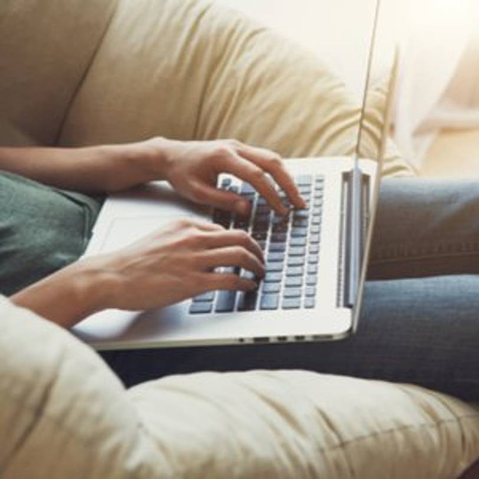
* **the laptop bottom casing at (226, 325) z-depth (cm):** 132.9
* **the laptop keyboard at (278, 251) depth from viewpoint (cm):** 141.8
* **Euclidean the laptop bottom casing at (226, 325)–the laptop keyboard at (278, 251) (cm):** 11.9
